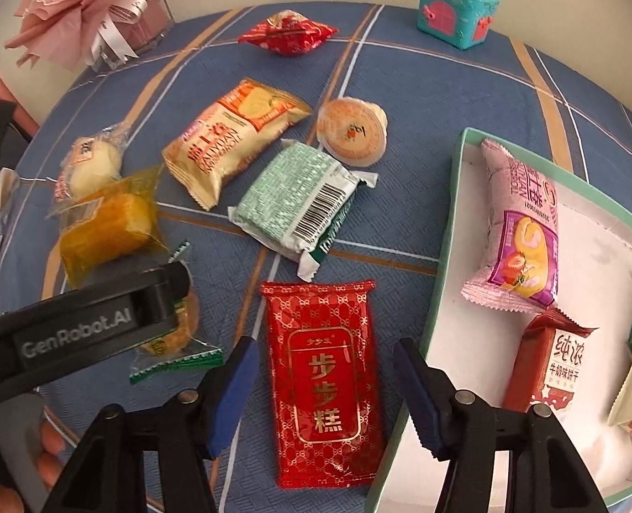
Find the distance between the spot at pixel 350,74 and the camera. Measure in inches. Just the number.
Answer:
8
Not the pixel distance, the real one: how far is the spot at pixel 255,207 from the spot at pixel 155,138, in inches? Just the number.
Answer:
6
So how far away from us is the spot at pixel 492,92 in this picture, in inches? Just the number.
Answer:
7
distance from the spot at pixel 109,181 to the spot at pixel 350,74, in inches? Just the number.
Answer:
9
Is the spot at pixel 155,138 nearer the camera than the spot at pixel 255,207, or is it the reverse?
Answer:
spot at pixel 255,207
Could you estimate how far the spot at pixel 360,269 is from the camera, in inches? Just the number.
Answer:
6
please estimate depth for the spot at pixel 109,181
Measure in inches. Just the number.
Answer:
7
